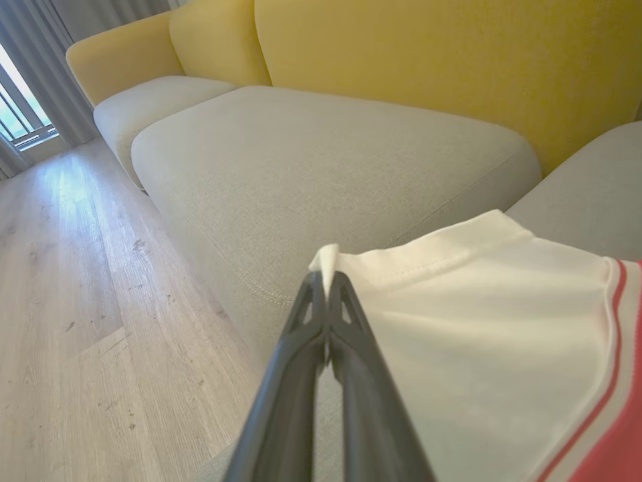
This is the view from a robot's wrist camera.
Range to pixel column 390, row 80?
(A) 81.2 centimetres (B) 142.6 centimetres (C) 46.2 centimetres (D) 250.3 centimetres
A
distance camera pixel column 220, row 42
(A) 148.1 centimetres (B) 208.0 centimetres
A
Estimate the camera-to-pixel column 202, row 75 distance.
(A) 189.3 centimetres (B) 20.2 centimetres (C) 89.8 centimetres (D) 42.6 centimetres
A
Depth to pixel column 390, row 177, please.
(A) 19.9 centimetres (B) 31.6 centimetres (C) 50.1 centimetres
C
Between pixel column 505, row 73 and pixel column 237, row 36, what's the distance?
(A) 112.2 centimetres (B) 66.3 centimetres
A
